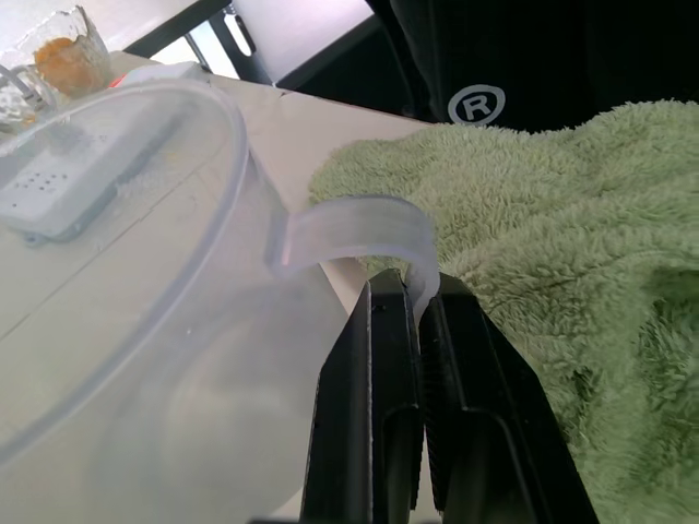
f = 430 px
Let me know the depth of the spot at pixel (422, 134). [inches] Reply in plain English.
Along the camera's viewing axis, the spot at pixel (422, 134) is 7.1 inches out.
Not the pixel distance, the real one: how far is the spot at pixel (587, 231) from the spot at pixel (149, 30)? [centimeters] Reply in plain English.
The direct distance between the spot at pixel (587, 231) and the spot at pixel (149, 30) works out to 89.2 centimeters.
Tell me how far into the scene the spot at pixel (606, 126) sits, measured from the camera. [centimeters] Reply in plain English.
The camera sees the spot at pixel (606, 126) at a depth of 14.1 centimeters.
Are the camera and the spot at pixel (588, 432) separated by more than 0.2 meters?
No
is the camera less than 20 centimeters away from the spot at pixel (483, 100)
No
